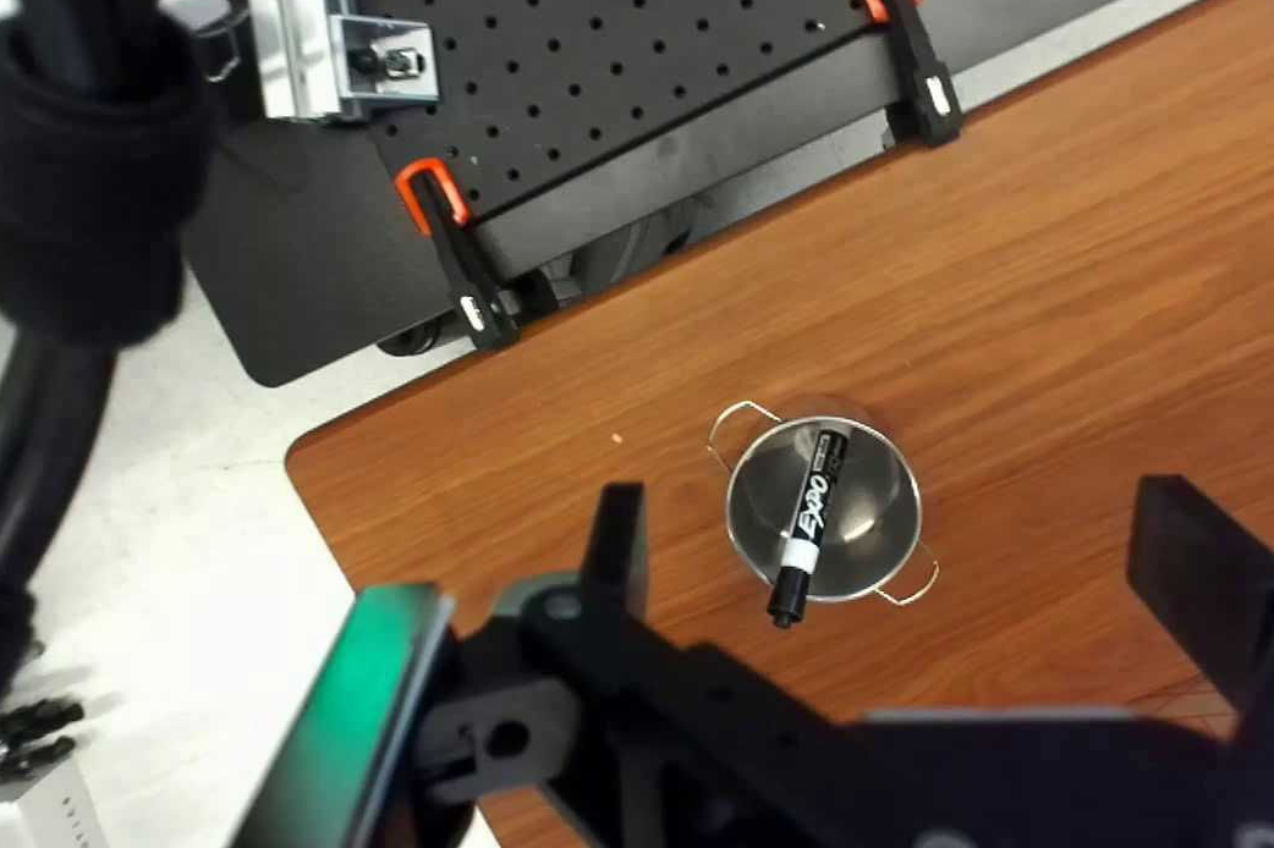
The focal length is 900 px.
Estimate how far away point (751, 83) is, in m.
0.48
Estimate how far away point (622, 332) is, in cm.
50.0
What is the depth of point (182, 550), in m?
1.47
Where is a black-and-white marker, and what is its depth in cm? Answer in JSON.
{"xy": [811, 516], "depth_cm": 46.5}
